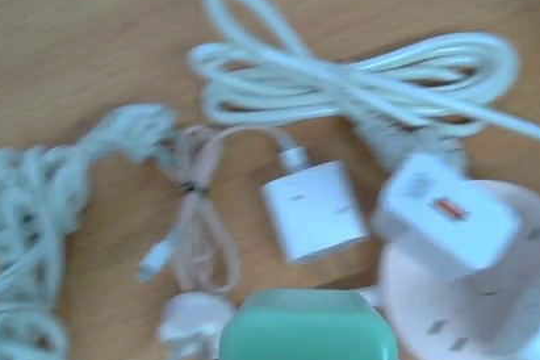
To push the round pink socket hub out of the shot without it ever being centred, should the camera turn right or left?
left
Which half of the picture would contain the round pink socket hub, right or left, after a flip that keeps the top and bottom edges where they are?
left
